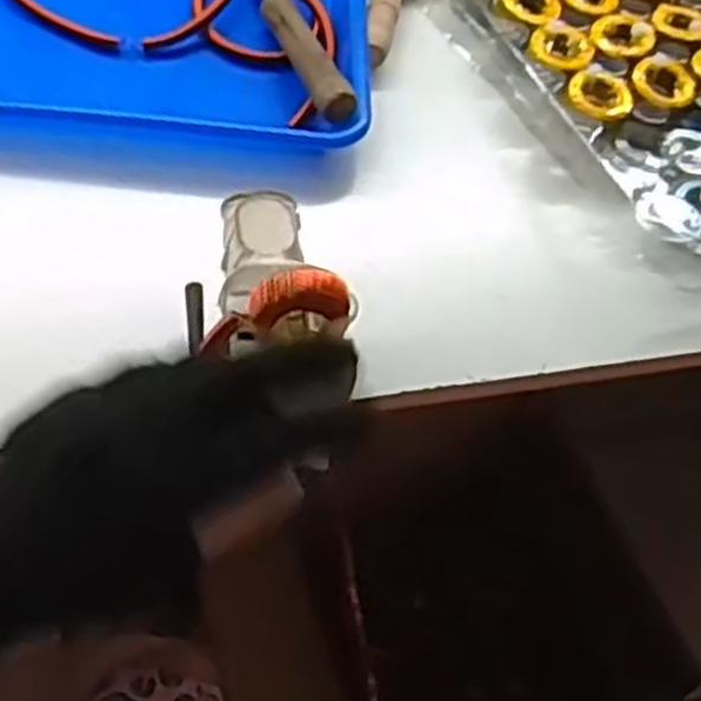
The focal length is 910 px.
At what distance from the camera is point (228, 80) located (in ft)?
1.997

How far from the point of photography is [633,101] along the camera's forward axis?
606 mm

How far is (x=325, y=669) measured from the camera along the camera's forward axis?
3.127 ft

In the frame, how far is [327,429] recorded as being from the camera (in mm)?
323

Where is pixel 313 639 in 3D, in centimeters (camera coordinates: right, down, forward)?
(-4.4, 31.3, 96.0)

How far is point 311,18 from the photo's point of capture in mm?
643

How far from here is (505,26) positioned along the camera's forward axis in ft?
2.091

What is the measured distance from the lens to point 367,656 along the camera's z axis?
97.5 centimetres

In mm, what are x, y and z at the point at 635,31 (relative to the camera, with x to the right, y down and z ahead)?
(174, -200, 645)

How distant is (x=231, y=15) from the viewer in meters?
0.633

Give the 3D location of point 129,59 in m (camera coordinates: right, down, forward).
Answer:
(-0.149, -0.190, 0.604)

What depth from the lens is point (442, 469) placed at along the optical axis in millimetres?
1011
